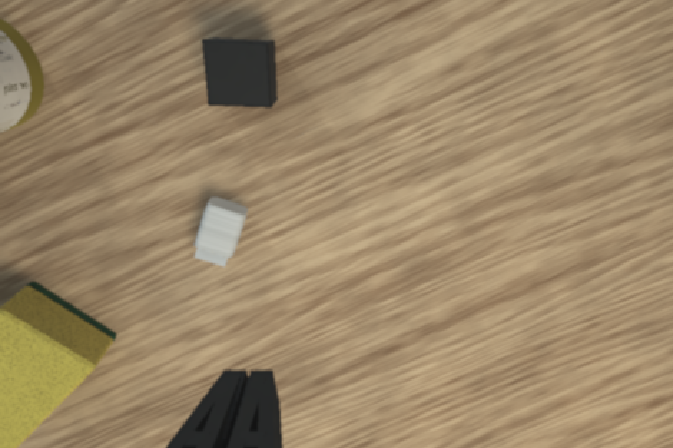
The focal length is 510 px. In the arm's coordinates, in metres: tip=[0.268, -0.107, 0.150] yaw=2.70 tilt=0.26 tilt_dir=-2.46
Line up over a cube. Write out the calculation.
Cube: at (239, 72)
Going straight down, the gripper lands at: (306, 149)
Gap right in the picture ~ -0.032 m
Gap up in the picture ~ 0.050 m
Picture right, in the arm's axes = (cos(yaw), sin(yaw)) = (cos(2.70), sin(2.70)) = (-0.904, 0.427)
Picture up, in the arm's axes = (-sin(yaw), cos(yaw)) = (-0.427, -0.904)
Move = gap right * picture right + gap up * picture up = -0.032 * (-0.904, 0.427) + 0.050 * (-0.427, -0.904) = (0.008, -0.059) m
New position = tip + move = (0.268, -0.107) + (0.008, -0.059) = (0.276, -0.166) m
Distance to move = sqrt(0.008**2 + (-0.059)**2) = 0.060 m
Lined up already (within 0.02 m)? 0.060 >= 0.02, so no
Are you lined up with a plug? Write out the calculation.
Plug: at (219, 231)
Going straight down, the gripper lands at: (306, 149)
Gap right in the picture ~ -0.057 m
Gap up in the picture ~ -0.049 m
Picture right, in the arm's axes = (cos(yaw), sin(yaw)) = (cos(2.70), sin(2.70)) = (-0.904, 0.427)
Picture up, in the arm's axes = (-sin(yaw), cos(yaw)) = (-0.427, -0.904)
Move = gap right * picture right + gap up * picture up = -0.057 * (-0.904, 0.427) + (-0.049) * (-0.427, -0.904) = (0.072, 0.020) m
New position = tip + move = (0.268, -0.107) + (0.072, 0.020) = (0.340, -0.087) m
Distance to move = sqrt(0.072**2 + 0.020**2) = 0.075 m
Lined up (within 0.02 m)? 0.075 >= 0.02, so no
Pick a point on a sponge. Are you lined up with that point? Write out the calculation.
Sponge: at (42, 358)
Going straight down, the gripper lands at: (306, 149)
Gap right in the picture ~ -0.172 m
Gap up in the picture ~ -0.125 m
Picture right, in the arm's axes = (cos(yaw), sin(yaw)) = (cos(2.70), sin(2.70)) = (-0.904, 0.427)
Picture up, in the arm's axes = (-sin(yaw), cos(yaw)) = (-0.427, -0.904)
Move = gap right * picture right + gap up * picture up = -0.172 * (-0.904, 0.427) + (-0.125) * (-0.427, -0.904) = (0.209, 0.040) m
New position = tip + move = (0.268, -0.107) + (0.209, 0.040) = (0.477, -0.067) m
Distance to move = sqrt(0.209**2 + 0.040**2) = 0.213 m
Lined up (within 0.02 m)? 0.213 >= 0.02, so no
